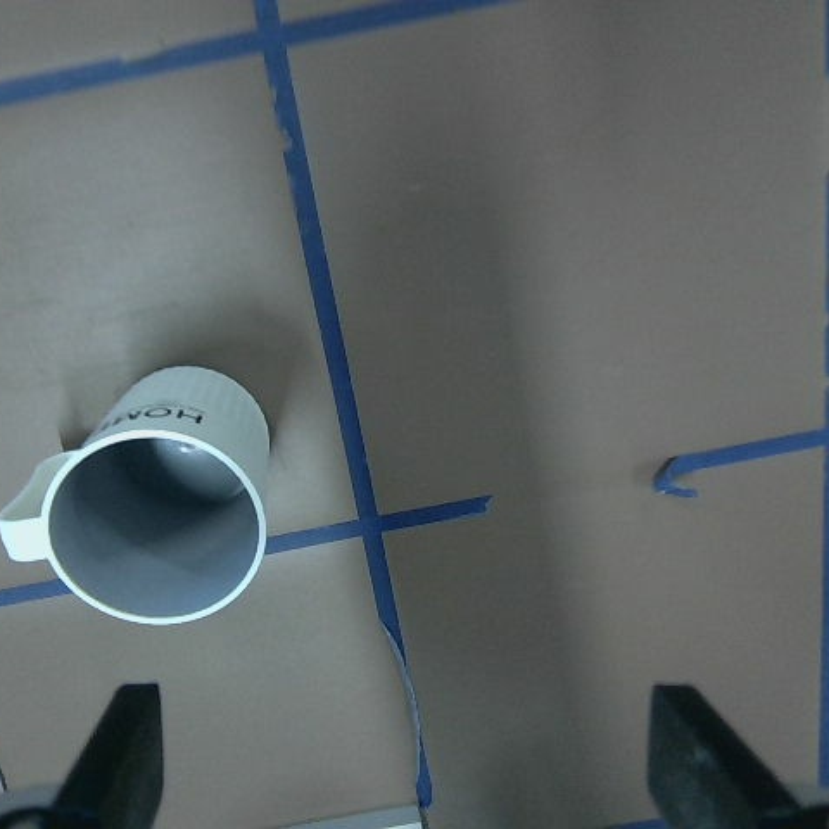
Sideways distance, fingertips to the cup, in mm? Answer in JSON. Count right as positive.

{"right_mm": -97}

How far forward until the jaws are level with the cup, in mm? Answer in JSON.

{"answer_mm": 199}

